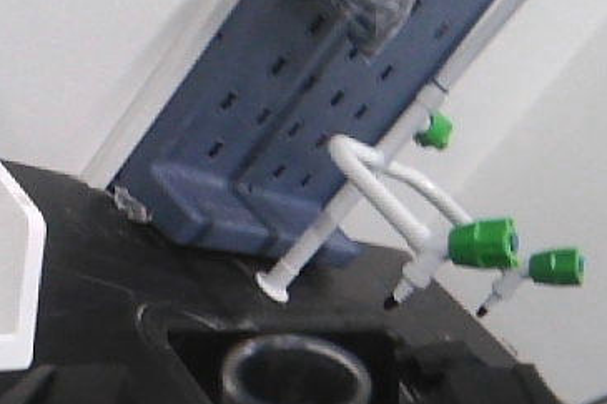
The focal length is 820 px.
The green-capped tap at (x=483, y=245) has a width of 3.6 centimeters.
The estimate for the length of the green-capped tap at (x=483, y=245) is 5.6 centimeters.
